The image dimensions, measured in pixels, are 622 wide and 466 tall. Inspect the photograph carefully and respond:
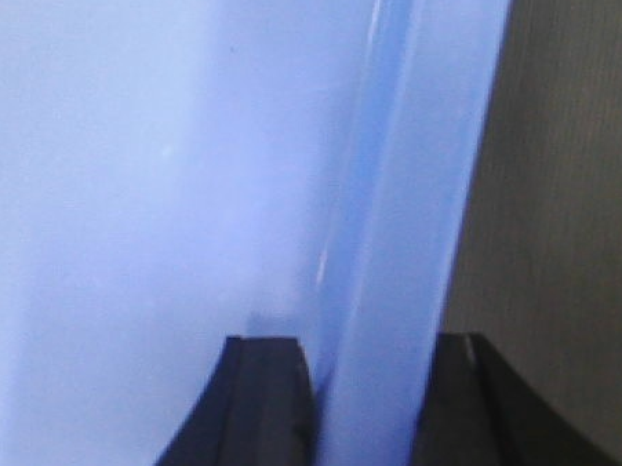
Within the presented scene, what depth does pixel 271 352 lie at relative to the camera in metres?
0.108

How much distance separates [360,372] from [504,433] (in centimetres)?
2.2

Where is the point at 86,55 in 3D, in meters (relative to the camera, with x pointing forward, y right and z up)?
(0.148, -0.048, 0.038)

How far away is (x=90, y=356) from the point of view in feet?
0.521

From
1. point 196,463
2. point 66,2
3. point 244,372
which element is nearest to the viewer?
point 196,463

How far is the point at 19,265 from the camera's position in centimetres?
15.4

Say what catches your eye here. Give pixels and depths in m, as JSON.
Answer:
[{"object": "tray", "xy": [116, 166], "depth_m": 0.152}]

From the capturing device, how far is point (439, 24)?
0.097 metres

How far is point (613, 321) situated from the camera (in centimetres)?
24.6

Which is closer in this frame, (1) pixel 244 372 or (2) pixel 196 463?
(2) pixel 196 463

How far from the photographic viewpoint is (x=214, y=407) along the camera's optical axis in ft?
0.309

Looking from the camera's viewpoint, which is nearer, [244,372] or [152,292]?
[244,372]

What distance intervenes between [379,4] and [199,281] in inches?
2.93

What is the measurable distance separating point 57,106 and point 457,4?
0.302 feet

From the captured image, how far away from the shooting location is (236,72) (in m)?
0.150

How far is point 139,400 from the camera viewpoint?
0.161 meters

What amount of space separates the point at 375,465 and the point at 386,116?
52 mm

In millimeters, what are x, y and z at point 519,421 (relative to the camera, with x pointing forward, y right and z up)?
(85, 26, -23)
